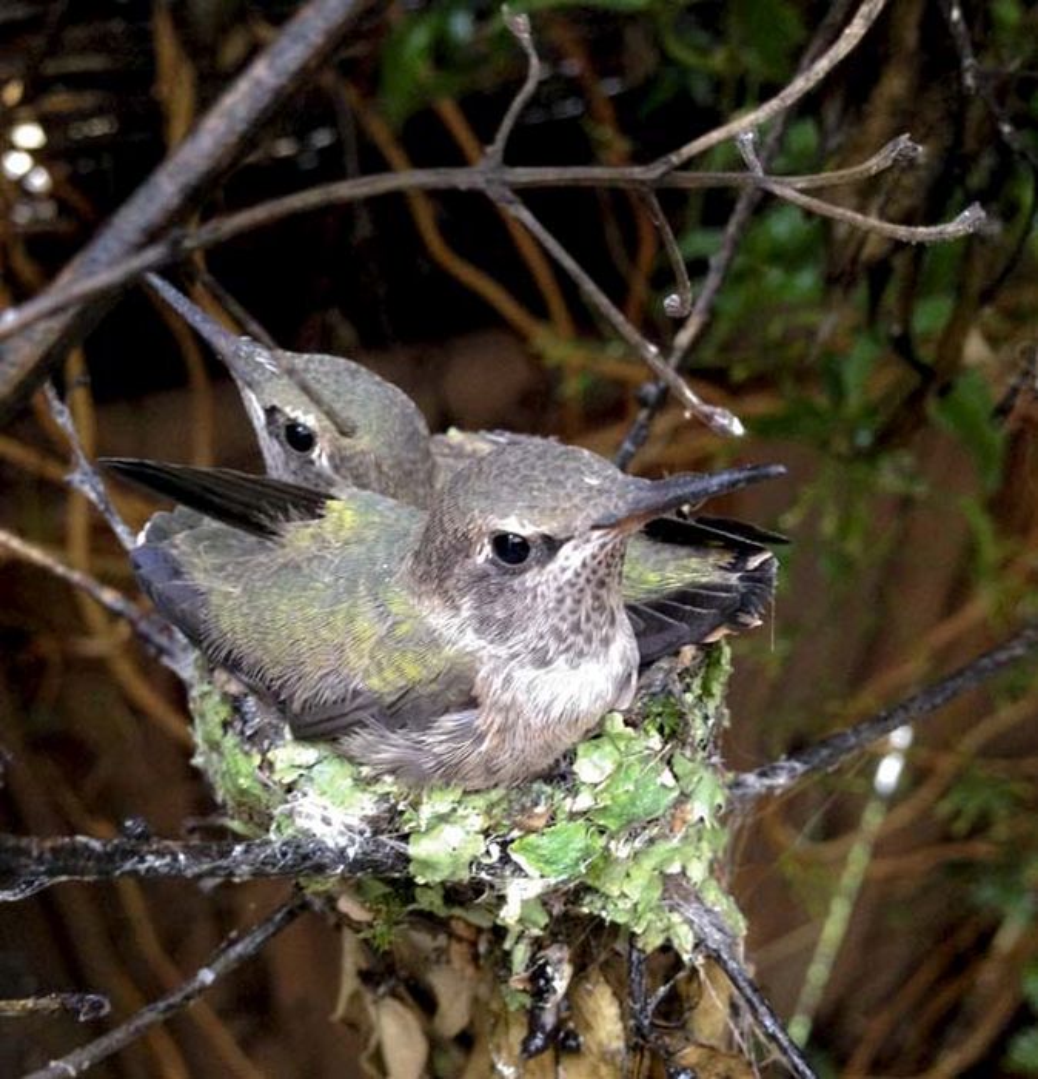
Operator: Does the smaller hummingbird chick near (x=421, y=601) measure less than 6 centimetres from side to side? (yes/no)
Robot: yes
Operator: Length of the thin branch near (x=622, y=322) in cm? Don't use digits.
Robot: two centimetres
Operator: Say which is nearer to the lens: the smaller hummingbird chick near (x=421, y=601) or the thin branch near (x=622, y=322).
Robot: the thin branch
